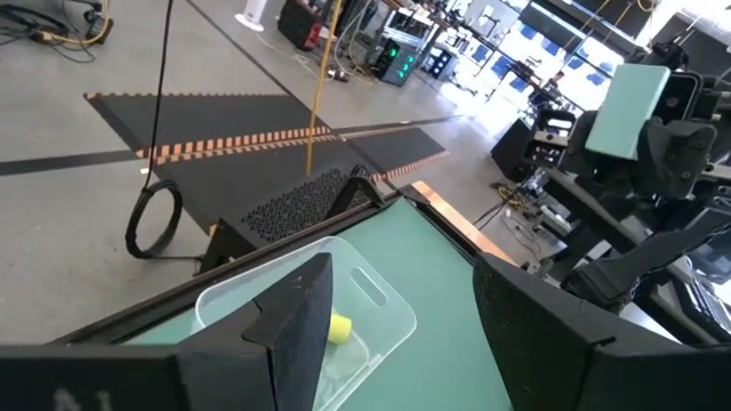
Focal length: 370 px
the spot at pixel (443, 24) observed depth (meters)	4.645
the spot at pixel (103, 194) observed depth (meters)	1.410
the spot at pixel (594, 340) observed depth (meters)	0.058
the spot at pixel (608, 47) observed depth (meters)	4.070
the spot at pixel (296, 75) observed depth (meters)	3.258
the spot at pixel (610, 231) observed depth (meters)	0.935
